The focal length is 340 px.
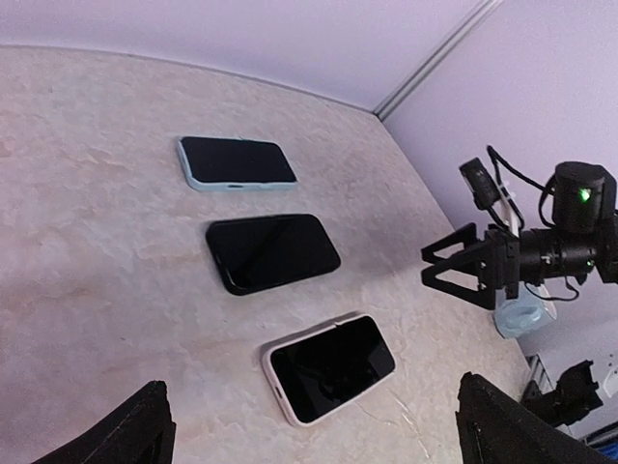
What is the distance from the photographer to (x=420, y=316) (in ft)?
1.469

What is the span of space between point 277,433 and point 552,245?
325 millimetres

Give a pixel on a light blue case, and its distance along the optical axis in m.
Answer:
(237, 160), 0.387 m

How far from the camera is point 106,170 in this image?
284 millimetres

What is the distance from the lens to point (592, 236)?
269 millimetres

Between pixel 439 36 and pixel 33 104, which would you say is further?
pixel 439 36

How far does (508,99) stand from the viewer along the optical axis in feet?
2.137

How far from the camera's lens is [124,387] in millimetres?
198

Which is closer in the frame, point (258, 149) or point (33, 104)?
point (33, 104)

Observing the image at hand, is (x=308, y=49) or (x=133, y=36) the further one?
(x=308, y=49)

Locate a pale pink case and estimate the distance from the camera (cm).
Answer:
(281,380), 26.3 cm

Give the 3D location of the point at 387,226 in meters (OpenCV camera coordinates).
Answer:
(0.123, -0.009, 0.532)

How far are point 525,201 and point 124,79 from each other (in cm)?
78.2

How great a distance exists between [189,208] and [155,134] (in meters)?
0.105

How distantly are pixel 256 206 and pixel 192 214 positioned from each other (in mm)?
82

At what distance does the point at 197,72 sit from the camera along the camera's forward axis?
18.28 inches

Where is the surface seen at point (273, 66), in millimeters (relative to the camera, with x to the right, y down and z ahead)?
(-68, -310, 585)

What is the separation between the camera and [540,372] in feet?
1.987

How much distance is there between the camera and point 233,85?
501 mm
